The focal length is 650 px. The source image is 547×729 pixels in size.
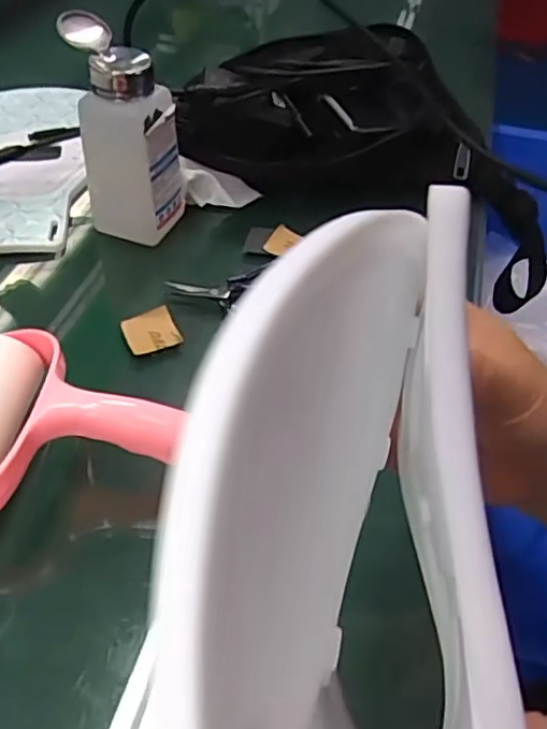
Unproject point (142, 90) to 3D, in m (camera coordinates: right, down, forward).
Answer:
(-0.086, -0.180, 0.423)

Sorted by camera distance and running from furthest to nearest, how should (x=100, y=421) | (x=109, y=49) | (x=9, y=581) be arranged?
(x=109, y=49), (x=9, y=581), (x=100, y=421)

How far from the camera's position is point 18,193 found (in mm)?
519

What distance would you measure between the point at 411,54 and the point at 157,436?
393 mm

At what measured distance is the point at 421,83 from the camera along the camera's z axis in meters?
0.519

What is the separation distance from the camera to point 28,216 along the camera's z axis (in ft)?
1.634

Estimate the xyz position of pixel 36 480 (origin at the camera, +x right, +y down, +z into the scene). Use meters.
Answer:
(-0.121, 0.059, 0.341)

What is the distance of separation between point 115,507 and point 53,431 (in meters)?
0.086

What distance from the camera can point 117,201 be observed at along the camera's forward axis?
473mm

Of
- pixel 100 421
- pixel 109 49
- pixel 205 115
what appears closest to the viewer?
pixel 100 421

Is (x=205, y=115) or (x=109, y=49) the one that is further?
(x=205, y=115)

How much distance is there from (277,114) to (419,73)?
0.122m

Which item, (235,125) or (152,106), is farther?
(235,125)

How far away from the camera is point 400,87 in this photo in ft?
1.701

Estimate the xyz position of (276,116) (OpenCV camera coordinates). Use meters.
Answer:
(0.003, -0.203, 0.525)

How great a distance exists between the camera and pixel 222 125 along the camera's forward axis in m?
0.511

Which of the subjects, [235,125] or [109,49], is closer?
[109,49]

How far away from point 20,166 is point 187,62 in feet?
3.068

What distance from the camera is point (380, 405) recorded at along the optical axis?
0.152 m

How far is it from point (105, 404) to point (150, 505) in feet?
0.304

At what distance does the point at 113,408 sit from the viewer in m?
0.321

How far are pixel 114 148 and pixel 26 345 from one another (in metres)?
0.158

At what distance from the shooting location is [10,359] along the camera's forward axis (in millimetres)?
366
